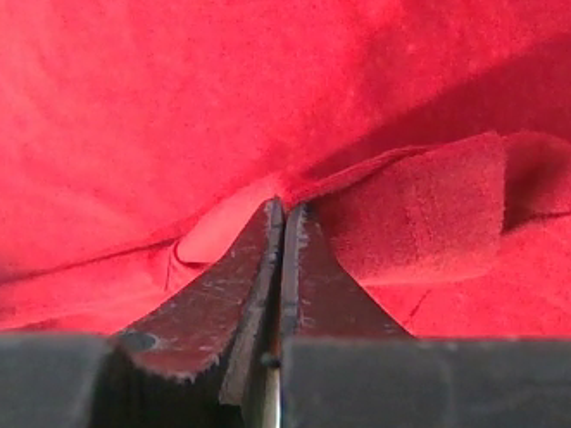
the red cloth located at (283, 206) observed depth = 14.3 cm
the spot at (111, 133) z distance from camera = 36.9 cm
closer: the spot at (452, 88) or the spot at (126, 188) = The spot at (452, 88)
